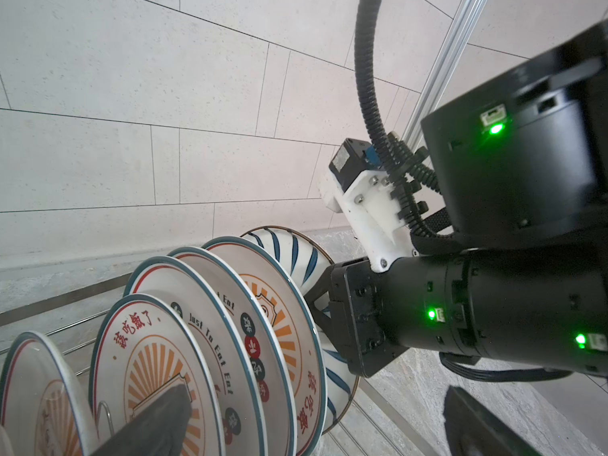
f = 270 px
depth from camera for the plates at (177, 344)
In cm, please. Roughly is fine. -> around 19 centimetres
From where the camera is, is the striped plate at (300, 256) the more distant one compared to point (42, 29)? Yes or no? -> no
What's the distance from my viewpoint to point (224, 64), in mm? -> around 410 millimetres
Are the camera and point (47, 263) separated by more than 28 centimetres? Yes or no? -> yes
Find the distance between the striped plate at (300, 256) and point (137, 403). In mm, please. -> around 176 millimetres
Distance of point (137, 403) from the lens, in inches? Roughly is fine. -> around 9 inches
